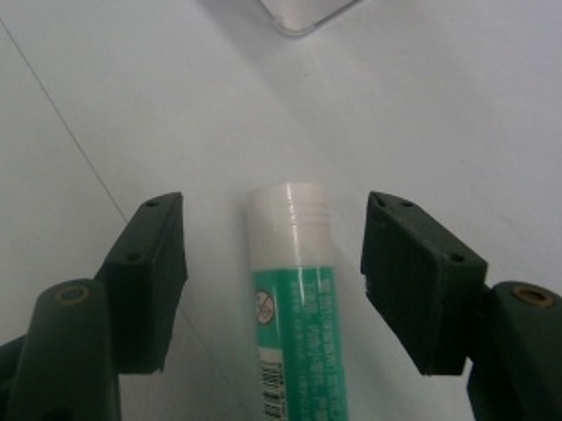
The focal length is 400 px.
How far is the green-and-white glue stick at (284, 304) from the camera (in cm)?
11.5
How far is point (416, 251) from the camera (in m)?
0.077
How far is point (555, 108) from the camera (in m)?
0.144
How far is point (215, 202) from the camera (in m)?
0.146
